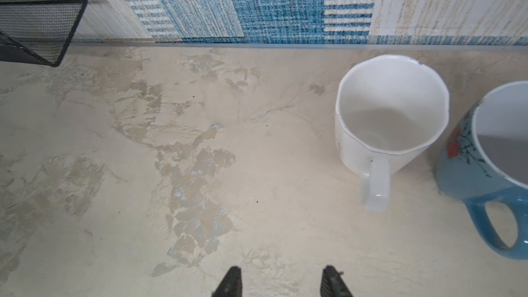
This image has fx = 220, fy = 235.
Q: If the camera rolled a full turn around its lens axis, which side of the image would the handle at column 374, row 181 be on, right or left? Format: JSON
A: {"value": "right"}
Q: Which way in the image would the handle need to slide to cover the mug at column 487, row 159, left or right? Format: JSON
A: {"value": "right"}
Q: If the mug were dragged vertically to the bottom of the photo, would the bottom-left quarter contain it? Format: JSON
A: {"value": "no"}
